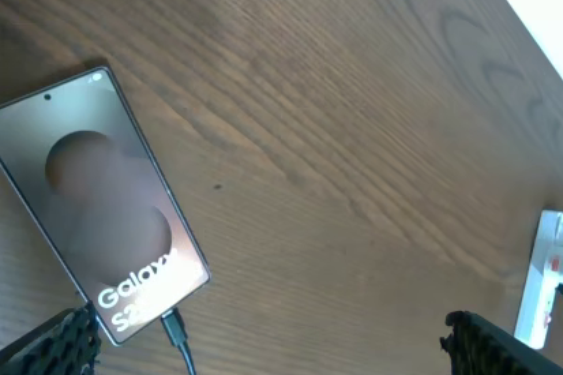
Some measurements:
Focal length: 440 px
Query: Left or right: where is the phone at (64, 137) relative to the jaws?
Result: left
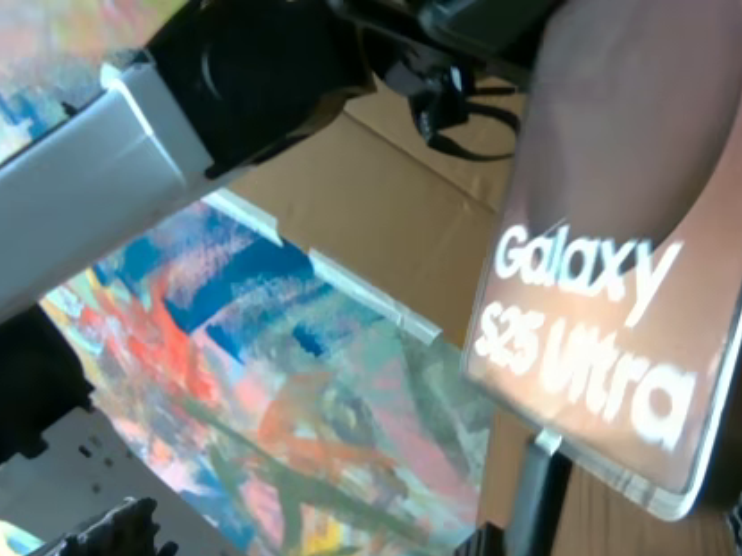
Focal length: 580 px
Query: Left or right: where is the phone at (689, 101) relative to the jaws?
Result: right
